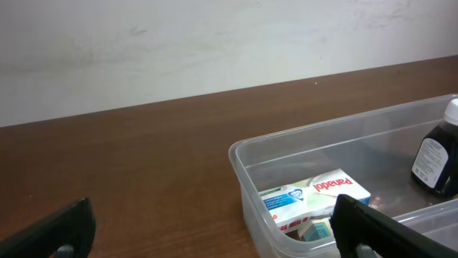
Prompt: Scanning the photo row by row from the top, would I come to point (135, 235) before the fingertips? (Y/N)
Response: N

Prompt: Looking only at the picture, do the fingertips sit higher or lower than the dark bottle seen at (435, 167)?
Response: lower

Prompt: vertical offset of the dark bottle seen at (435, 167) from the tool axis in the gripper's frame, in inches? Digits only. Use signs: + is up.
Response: -3.9

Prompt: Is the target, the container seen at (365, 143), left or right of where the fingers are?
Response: right

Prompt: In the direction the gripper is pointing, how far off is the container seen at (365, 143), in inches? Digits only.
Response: 7.6

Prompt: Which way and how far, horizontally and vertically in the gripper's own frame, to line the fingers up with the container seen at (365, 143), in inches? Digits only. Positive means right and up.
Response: (7.4, -3.4)

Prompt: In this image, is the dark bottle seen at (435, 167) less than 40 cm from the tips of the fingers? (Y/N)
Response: Y

